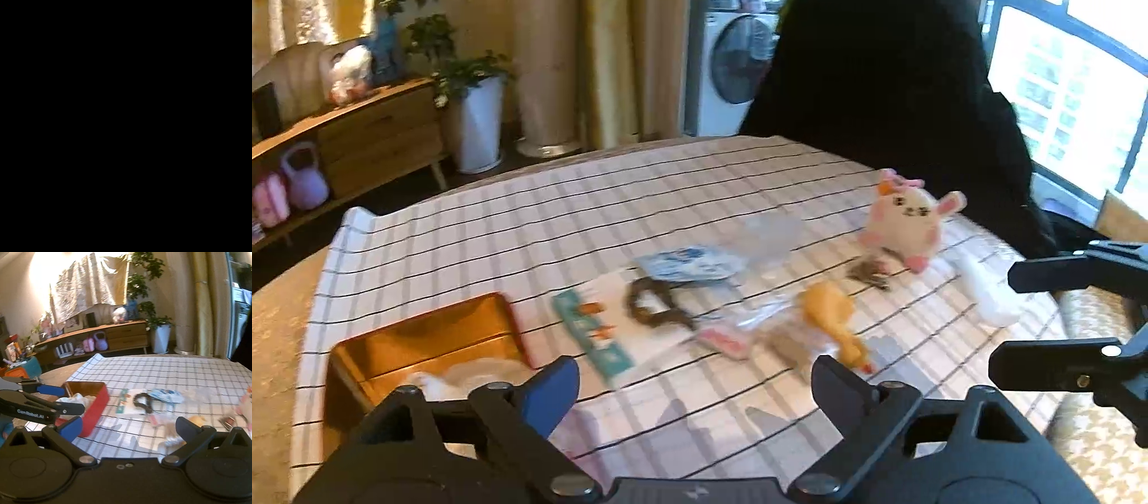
Input: How far does the camera sit from the red tin near (96, 407)?
Output: Maybe 41 cm.
Input: Which is the far one, the spot at pixel (208, 402) or the sideboard near (113, 337)?
Output: It's the sideboard near (113, 337).
Input: Estimate depth: the spot at pixel (33, 303).
Output: I'd estimate 179 cm.
Input: Of the spot at pixel (99, 400) and the spot at pixel (112, 321), which is a longer way from the camera?
Output: The spot at pixel (112, 321) is further.
Input: What's the straight distance from the sideboard near (113, 337) over to the red tin near (96, 407)?
Output: About 153 cm, straight-line.
